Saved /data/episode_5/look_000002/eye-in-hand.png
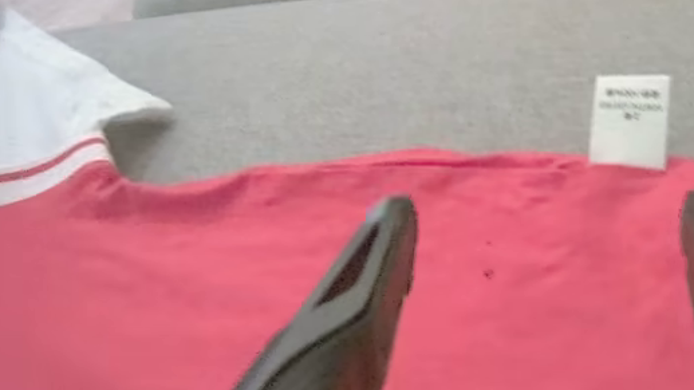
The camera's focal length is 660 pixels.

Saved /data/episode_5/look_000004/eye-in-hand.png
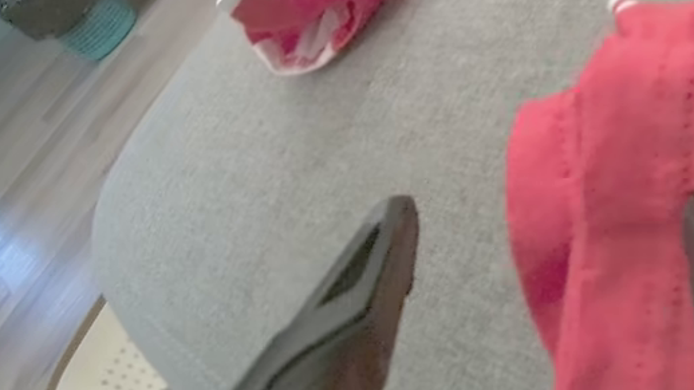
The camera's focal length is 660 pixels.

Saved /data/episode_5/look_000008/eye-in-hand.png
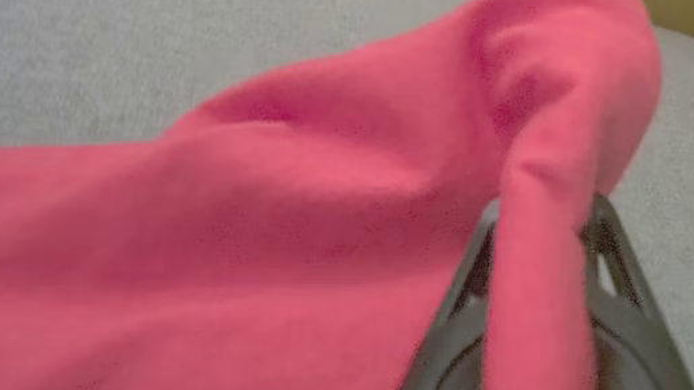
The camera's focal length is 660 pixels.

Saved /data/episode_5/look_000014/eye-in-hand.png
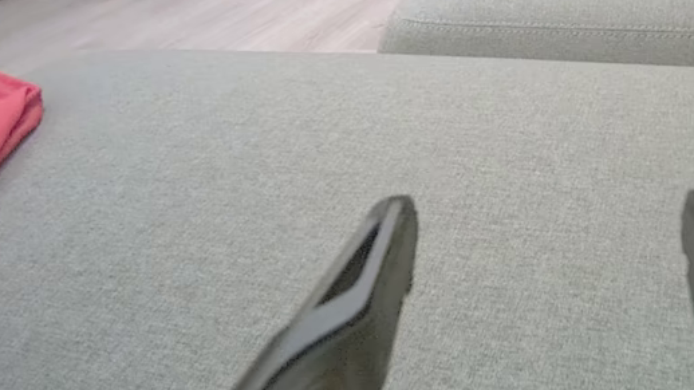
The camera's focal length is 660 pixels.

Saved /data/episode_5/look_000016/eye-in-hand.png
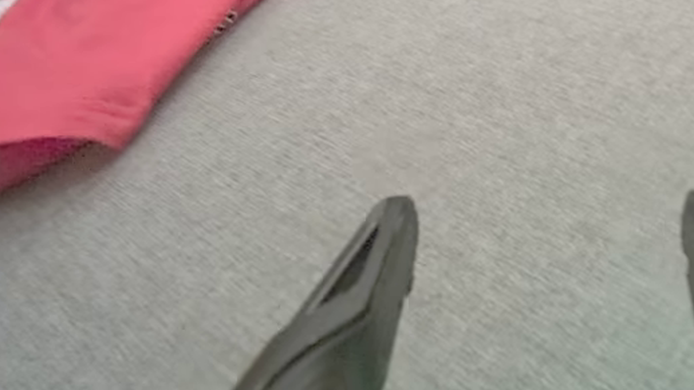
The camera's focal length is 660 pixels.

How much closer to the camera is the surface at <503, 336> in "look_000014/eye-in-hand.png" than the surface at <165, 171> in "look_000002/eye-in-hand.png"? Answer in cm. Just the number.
6.8
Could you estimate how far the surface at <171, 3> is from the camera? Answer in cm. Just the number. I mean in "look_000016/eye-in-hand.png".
29.9
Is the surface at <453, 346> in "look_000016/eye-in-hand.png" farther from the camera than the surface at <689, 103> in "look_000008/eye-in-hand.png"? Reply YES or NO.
NO
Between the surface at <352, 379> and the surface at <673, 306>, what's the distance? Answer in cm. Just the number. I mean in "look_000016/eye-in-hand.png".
9.0
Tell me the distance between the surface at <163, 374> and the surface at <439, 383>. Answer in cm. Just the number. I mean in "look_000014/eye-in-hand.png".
10.3
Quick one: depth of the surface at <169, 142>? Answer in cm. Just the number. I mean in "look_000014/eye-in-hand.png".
42.5
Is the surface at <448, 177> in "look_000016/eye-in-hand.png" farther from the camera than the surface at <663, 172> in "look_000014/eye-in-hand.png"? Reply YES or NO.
NO
